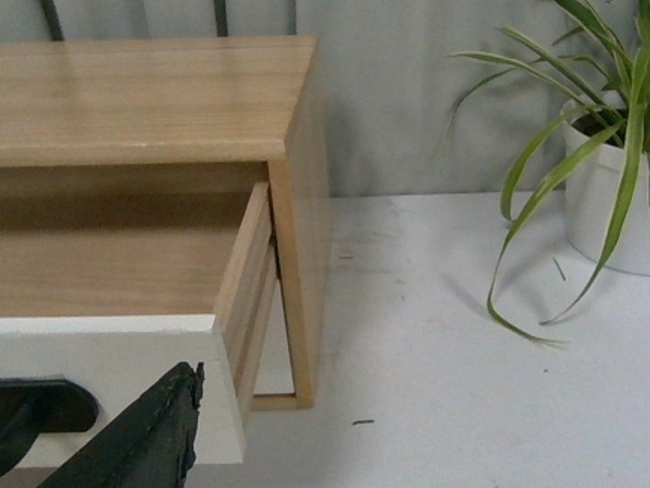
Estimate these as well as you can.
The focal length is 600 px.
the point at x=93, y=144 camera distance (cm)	34.1
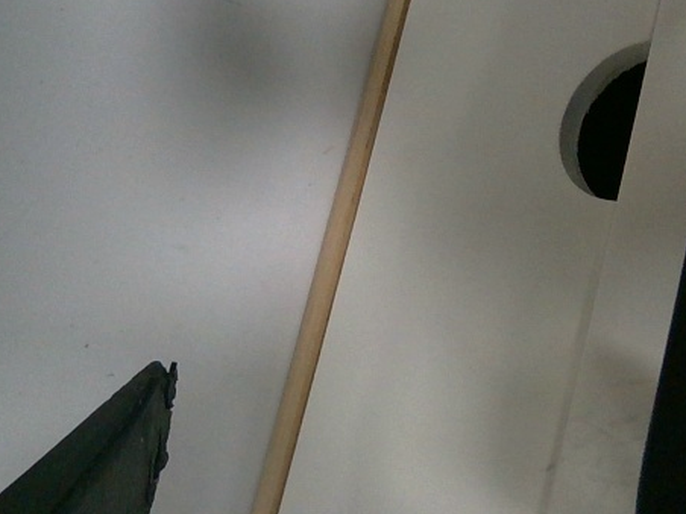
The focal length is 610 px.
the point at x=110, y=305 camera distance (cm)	20.8
